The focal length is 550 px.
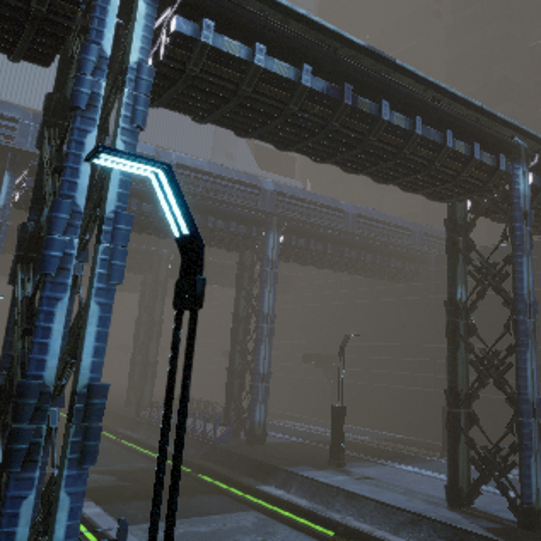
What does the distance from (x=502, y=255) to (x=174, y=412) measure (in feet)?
70.1

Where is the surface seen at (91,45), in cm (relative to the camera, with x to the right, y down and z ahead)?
(-330, -420, 994)

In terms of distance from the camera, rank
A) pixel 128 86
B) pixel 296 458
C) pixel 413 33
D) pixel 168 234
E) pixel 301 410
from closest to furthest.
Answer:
pixel 128 86
pixel 296 458
pixel 168 234
pixel 301 410
pixel 413 33

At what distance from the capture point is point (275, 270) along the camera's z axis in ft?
99.0

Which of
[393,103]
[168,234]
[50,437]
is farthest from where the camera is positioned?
[168,234]

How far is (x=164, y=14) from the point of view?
1172cm

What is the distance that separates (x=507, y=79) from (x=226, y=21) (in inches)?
1736

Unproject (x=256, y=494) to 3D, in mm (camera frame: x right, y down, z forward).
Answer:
(-445, 8353, 21687)

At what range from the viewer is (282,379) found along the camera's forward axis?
1933 inches

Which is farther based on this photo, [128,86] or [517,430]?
[517,430]

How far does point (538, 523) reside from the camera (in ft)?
53.3

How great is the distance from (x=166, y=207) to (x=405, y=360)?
35.4 metres

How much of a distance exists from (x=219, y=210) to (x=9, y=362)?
17829 mm

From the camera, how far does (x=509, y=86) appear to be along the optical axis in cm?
4743

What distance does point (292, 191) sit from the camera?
3086cm

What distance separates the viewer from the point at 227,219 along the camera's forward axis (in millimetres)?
28898

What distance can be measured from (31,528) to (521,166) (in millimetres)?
16777

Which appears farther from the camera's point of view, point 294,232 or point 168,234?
point 294,232

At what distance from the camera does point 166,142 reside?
54644 millimetres

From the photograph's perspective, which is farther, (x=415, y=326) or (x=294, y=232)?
(x=415, y=326)

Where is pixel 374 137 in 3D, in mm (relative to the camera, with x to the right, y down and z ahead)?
(2847, -3644, 14399)

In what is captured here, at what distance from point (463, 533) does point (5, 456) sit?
12.8 metres

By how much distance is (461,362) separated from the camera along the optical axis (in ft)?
62.5
